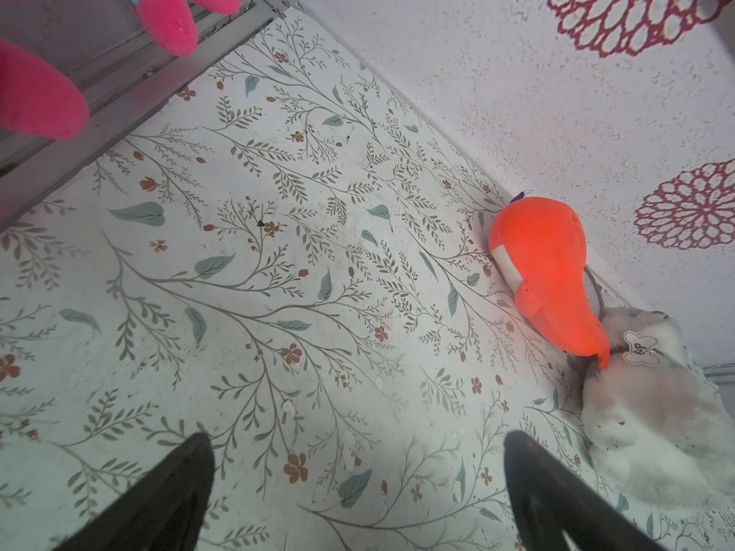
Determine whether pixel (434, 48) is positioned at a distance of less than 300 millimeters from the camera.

no

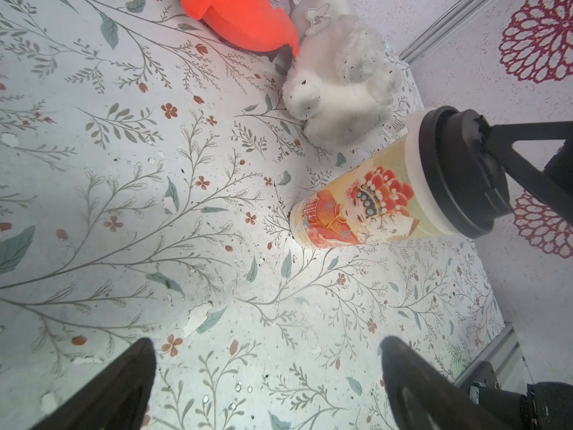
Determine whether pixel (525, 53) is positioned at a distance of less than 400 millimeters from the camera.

no

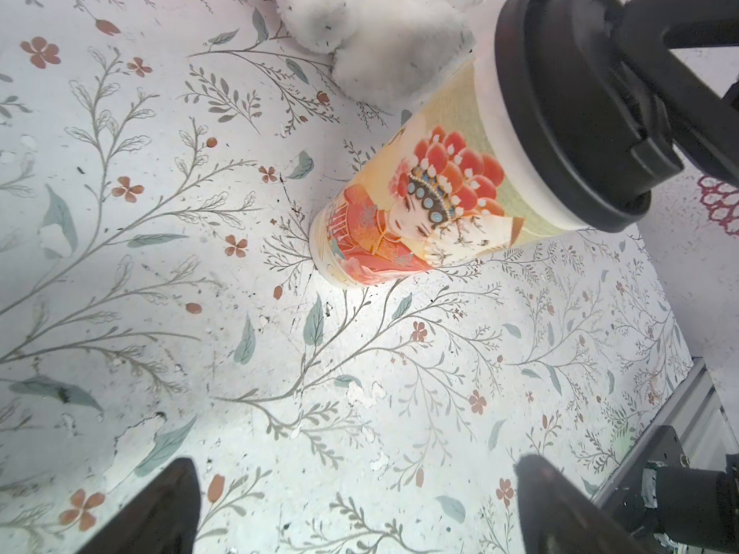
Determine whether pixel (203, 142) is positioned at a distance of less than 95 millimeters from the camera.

no

